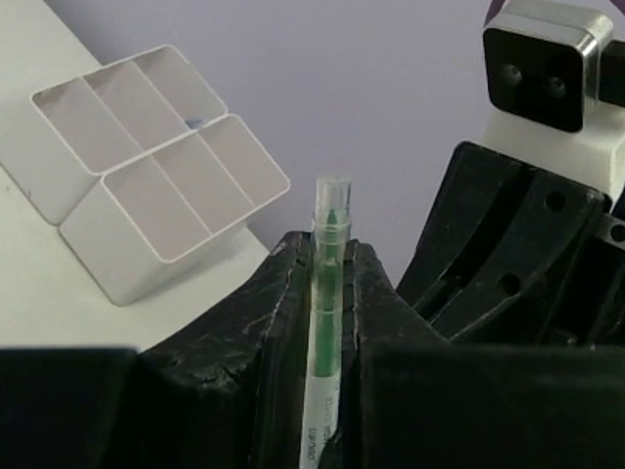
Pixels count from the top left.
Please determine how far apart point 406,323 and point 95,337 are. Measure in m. 0.457 m.
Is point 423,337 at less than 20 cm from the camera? Yes.
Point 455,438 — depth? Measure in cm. 3.2 cm.
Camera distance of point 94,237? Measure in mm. 527 mm.
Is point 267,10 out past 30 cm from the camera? Yes.
